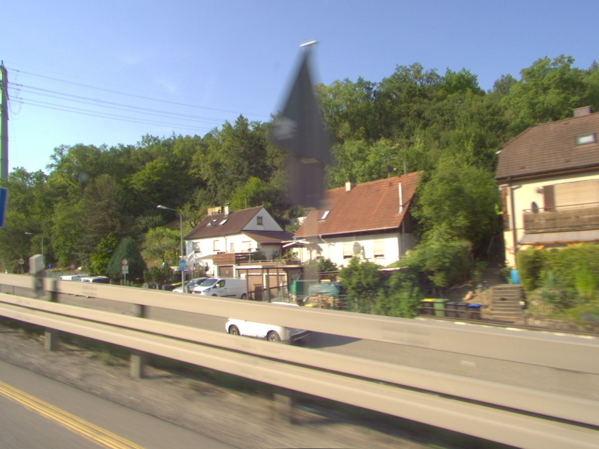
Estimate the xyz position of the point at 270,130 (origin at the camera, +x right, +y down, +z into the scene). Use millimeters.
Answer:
(-222, -707, 2878)

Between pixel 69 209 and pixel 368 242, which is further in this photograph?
pixel 69 209

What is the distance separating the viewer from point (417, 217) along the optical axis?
26259 millimetres

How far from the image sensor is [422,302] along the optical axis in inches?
677

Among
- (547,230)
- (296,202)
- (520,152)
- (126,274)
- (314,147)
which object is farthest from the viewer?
(126,274)

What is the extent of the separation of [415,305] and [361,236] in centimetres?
1197

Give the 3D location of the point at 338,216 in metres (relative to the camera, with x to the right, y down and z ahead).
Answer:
(3.33, -0.65, 31.32)

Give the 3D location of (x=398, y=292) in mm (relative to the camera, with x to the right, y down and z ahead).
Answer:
(4988, 3304, 18260)

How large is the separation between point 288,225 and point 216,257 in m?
19.2

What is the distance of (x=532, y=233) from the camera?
18810mm

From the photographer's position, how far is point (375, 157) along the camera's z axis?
40374 millimetres

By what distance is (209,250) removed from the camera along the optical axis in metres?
43.5

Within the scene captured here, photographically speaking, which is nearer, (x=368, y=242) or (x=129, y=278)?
(x=368, y=242)

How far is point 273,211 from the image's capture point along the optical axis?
52.5 meters

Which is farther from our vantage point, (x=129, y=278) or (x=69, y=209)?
(x=69, y=209)

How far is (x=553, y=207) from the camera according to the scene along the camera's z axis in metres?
18.2

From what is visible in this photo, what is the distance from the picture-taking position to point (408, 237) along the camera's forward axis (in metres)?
27.8

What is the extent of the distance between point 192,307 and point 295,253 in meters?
11.4

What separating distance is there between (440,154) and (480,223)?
2139 cm

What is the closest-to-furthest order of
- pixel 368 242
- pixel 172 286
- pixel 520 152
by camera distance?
pixel 520 152
pixel 368 242
pixel 172 286

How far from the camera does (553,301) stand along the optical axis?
50.2 ft

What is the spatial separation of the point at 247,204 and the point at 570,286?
42.7m

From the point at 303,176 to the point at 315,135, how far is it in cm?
44
